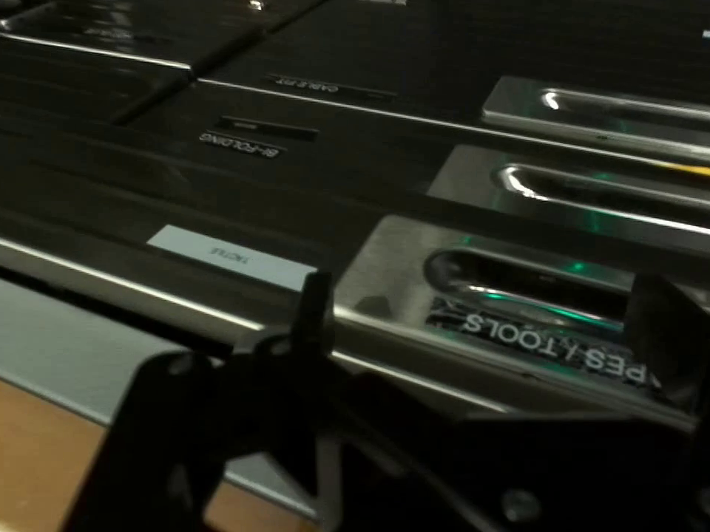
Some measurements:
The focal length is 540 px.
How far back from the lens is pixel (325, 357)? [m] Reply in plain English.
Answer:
The camera is separated from pixel (325, 357) by 0.111 m.
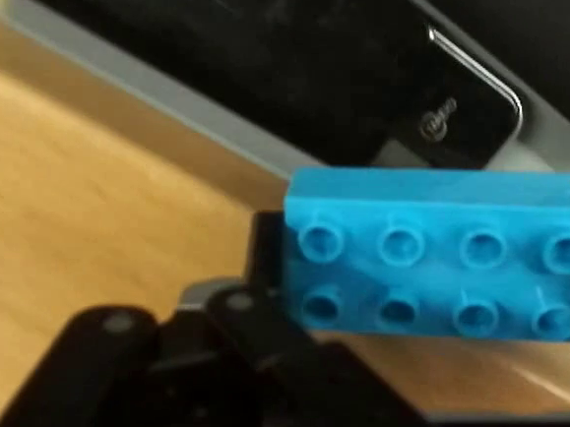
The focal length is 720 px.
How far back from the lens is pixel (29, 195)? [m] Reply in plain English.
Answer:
The camera is separated from pixel (29, 195) by 0.192 m.
